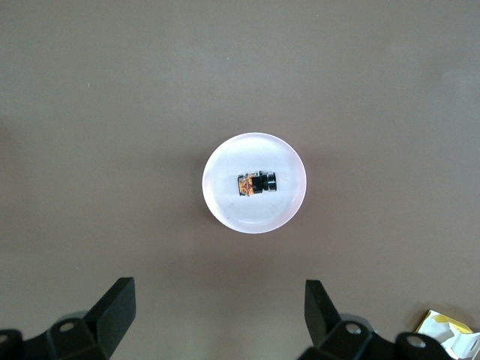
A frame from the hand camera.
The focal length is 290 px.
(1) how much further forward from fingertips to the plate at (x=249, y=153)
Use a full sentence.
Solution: Along where the gripper points, the separation between its tips and the plate is 0.363 meters.
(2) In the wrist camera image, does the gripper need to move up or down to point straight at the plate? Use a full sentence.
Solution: In the gripper's camera frame, the direction toward the plate is up.
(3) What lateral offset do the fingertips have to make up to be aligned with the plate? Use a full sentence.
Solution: To be in line with the plate, the fingertips should slide 0.027 meters to the right.
